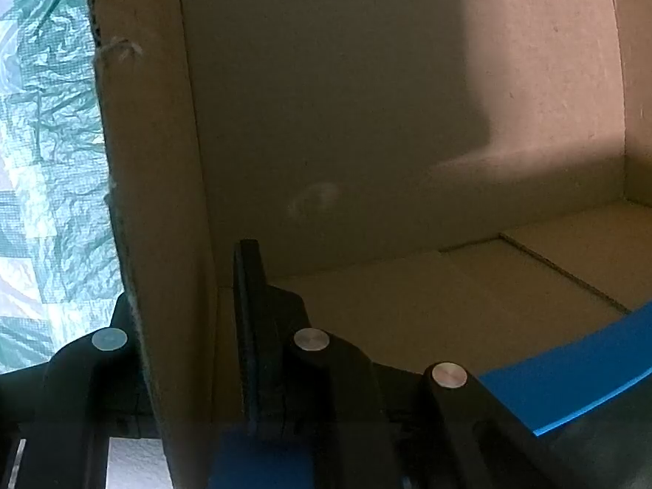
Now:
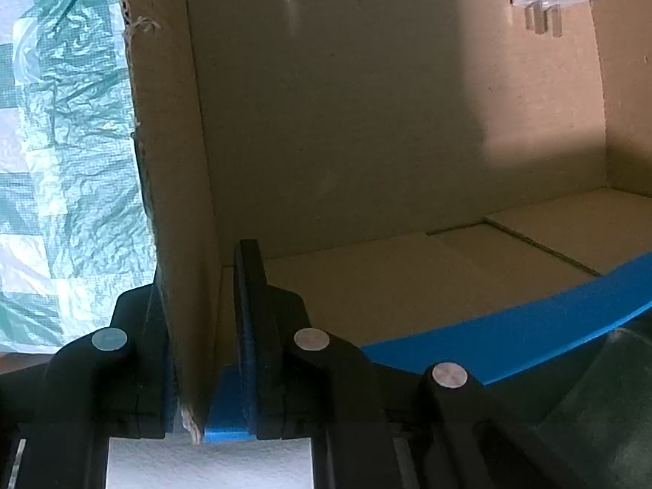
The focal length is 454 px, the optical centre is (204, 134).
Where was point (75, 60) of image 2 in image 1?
[60, 67]
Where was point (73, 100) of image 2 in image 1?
[59, 111]
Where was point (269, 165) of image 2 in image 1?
[278, 184]
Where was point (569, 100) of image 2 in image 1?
[591, 106]
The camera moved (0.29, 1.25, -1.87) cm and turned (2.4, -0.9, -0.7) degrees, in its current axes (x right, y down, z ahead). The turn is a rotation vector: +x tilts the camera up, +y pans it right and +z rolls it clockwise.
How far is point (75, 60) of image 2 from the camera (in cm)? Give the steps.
Match in image 1: (60, 67)
Lens distortion: too large to triangulate
Estimated depth ≈ 18.7 cm
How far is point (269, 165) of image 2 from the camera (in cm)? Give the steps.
Match in image 1: (278, 184)
Lens distortion: small
Corrected for the turn = (278, 184) rotated by (-2.4, 0.9, 0.7) degrees = (285, 204)
Shift in y = 204 − 165 = 39 px
Pixels from centre = 204 − 134 = 70 px
Depth = (focal length × move down − pixels from centre × move ahead) ÷ shift = (454 × 1.25 − 70 × (-1.87)) ÷ 39 = (567.5 − (-130.9)) ÷ 39 = 698.4 ÷ 39 = 17.9 cm
